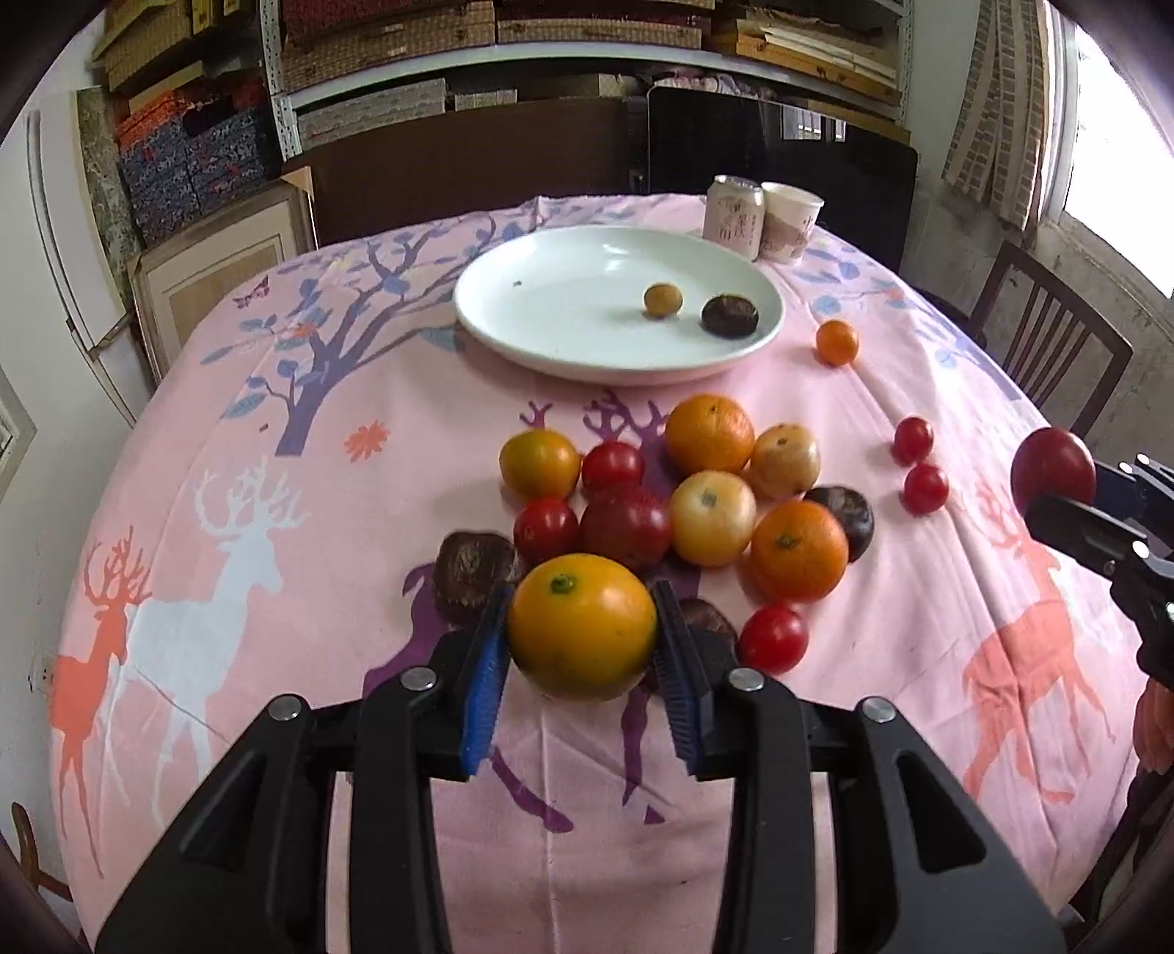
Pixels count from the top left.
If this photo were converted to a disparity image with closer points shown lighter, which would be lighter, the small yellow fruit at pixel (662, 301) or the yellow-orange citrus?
the yellow-orange citrus

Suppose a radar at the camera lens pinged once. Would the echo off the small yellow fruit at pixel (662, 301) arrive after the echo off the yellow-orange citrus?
yes

